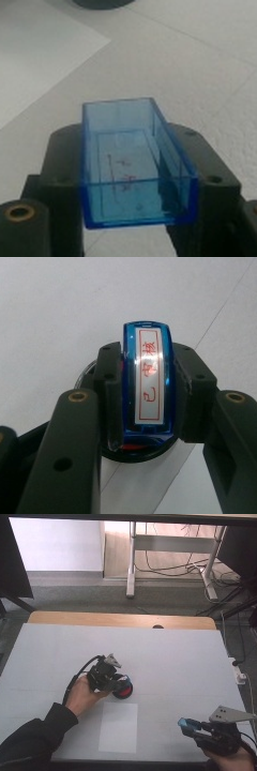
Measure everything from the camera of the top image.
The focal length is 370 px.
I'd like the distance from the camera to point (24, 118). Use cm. 23.4 cm
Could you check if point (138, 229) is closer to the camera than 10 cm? no
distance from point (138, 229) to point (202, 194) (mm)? 117 mm
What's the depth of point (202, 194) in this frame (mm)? 76 mm
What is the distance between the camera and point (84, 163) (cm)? 8.6 cm
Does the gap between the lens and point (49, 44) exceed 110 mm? yes
